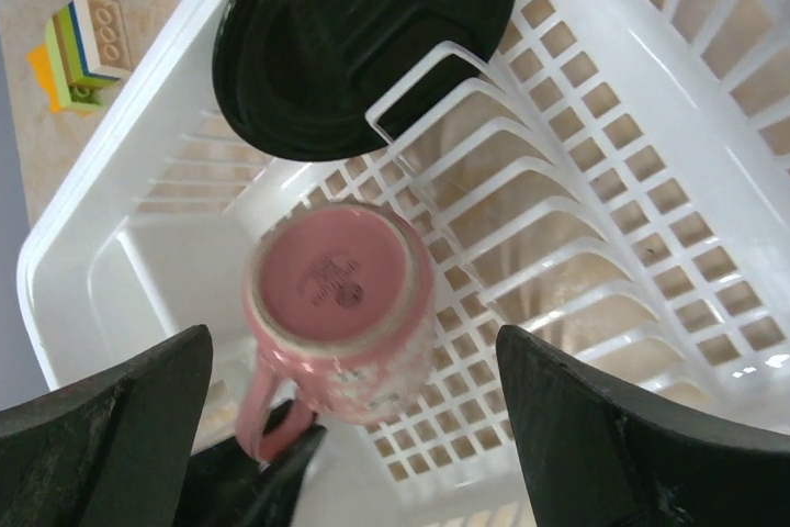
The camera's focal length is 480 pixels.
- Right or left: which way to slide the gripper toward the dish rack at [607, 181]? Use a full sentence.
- To grasp the dish rack, the jaws have to slide right.
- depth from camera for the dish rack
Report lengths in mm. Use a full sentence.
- The distance from the camera to the dish rack comes out to 250 mm.
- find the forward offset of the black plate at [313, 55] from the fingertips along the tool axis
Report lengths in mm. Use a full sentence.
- To be level with the black plate, the gripper must still advance 128 mm.
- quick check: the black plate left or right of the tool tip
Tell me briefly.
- Measured against the claw, the black plate lies left.
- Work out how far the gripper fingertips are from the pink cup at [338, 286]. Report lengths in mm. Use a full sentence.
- The distance from the fingertips to the pink cup is 50 mm.
